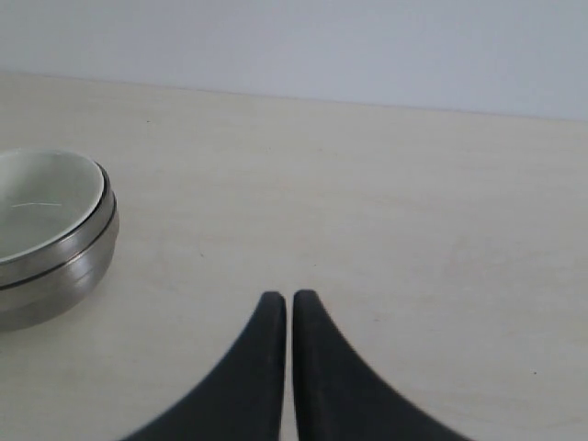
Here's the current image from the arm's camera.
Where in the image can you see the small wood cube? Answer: No small wood cube visible.
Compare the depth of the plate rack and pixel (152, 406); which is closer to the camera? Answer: No plate rack in this image.
How long would a straight line from pixel (465, 378) to the white bowl near (41, 198) be? Answer: 13.2 inches.
